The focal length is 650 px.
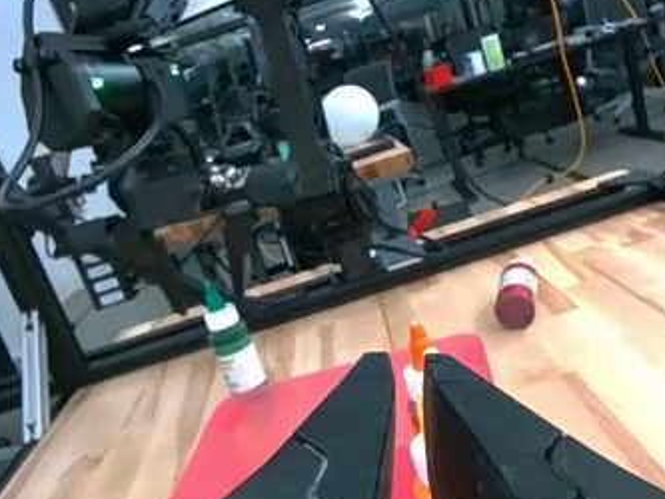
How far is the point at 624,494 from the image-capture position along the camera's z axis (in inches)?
2.41

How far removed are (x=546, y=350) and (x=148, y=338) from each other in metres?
0.52

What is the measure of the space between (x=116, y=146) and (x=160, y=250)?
90mm

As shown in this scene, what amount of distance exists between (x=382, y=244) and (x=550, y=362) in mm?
344

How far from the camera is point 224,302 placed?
1.844ft

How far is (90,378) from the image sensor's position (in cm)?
78.7

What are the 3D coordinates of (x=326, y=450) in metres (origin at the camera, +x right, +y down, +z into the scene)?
(-0.001, 0.022, 0.071)

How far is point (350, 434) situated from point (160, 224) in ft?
1.45

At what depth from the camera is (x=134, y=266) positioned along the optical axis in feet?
1.74

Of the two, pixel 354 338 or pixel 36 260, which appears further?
pixel 36 260

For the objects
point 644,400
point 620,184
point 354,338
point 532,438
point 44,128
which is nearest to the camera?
point 532,438

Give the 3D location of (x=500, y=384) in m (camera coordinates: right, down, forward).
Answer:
(0.126, 0.101, 0.480)

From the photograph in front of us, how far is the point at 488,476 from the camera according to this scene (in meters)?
0.07

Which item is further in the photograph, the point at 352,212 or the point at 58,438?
the point at 352,212

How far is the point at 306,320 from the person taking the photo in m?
0.75

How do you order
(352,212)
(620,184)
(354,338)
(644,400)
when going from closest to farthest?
(644,400) < (354,338) < (352,212) < (620,184)

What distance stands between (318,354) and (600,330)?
269mm

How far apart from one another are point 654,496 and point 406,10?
491.7 centimetres

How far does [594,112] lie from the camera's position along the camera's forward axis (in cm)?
477.7

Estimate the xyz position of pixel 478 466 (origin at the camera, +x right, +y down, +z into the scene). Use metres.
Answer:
(0.017, 0.026, 0.075)

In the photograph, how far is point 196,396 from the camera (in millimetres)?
647

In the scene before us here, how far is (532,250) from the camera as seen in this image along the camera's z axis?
731 mm

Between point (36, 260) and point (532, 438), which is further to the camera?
point (36, 260)
